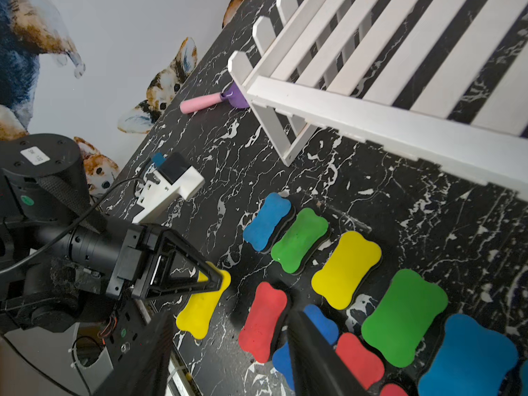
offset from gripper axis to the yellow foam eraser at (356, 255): right 12.4 centimetres and down 7.2 centimetres
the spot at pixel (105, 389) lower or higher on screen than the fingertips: lower
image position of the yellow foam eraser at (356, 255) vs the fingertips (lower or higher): higher
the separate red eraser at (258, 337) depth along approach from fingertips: 9.8 centimetres
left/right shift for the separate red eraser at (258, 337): right 2.8 centimetres
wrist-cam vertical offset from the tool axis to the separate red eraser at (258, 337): down 15.9 centimetres
